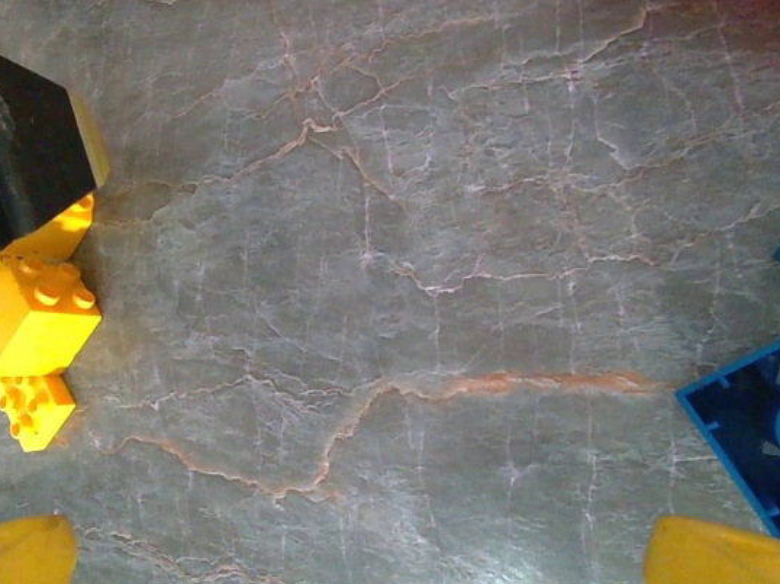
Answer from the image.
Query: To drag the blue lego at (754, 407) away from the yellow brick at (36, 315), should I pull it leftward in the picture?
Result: no
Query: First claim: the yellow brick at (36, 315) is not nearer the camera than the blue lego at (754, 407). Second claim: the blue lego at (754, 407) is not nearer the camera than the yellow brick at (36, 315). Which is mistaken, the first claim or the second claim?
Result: the second claim
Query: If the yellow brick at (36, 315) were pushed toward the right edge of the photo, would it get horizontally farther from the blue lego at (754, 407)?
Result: no
